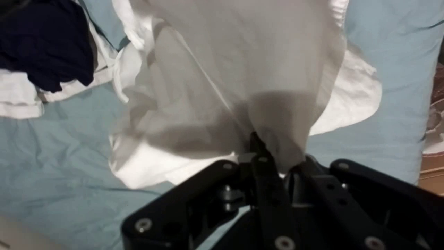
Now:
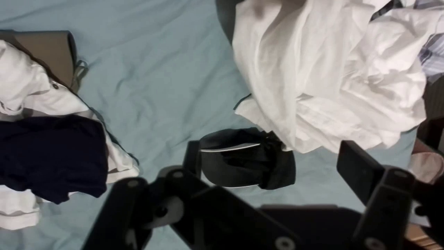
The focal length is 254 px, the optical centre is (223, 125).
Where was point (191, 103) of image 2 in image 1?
out of view
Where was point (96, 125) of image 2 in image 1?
[75, 5]
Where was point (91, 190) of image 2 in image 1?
[76, 74]
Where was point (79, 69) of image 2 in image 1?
out of view
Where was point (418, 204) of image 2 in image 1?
on the gripper
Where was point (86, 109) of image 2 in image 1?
out of view
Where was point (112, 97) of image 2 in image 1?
out of view
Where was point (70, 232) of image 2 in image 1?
[78, 139]
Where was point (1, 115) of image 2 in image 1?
out of view
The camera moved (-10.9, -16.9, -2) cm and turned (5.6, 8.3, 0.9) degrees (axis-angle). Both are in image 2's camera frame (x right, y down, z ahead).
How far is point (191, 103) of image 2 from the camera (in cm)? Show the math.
Match in image 1: out of view, so can't triangulate
Estimated depth ≈ 50.0 cm
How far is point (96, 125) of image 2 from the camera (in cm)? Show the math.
Match in image 1: (75, 5)
Lens distortion: small
With the camera's turn undone = (75, 5) rotated by (-5.6, -8.3, -0.9) degrees = (27, 26)
Parallax in y = 26 - 125 = -99 px
Pixels from centre = 26 - 125 = -99 px
Depth = (focal length · move down - pixels from centre · move ahead) / parallax = (254 · (-16.9) - (-99) · (-2)) / (-99) = (-4292.6 - 198) / (-99) = -4490.6 / (-99) = 45.4 cm
